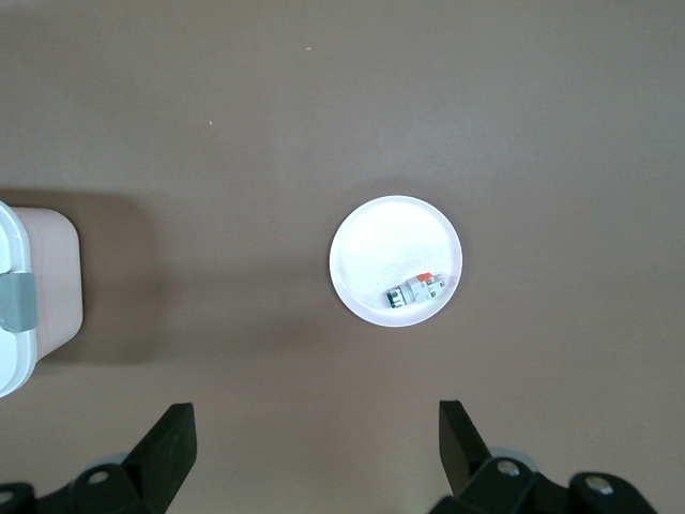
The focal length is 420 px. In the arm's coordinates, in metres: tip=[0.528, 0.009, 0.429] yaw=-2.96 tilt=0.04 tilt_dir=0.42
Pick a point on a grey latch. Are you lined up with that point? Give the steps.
Grey latch: at (17, 286)
Going straight down, the gripper lands at: (345, 263)
Offset right in the picture ~ -0.353 m
Offset up in the picture ~ 0.000 m
Picture right, in the arm's axes = (cos(yaw), sin(yaw)) = (cos(-2.96), sin(-2.96)) = (-0.984, -0.181)
Picture up, in the arm's axes = (-sin(yaw), cos(yaw)) = (0.181, -0.984)
Move = offset right * picture right + offset up * picture up = -0.353 * (-0.984, -0.181) + 0.000 * (0.181, -0.984) = (0.347, 0.064) m
Goal = tip + move = (0.528, 0.009) + (0.347, 0.064) = (0.875, 0.073) m
Length of the move = sqrt(0.347**2 + 0.064**2) = 0.353 m
Lined up (within 0.02 m)? 0.353 >= 0.02, so no
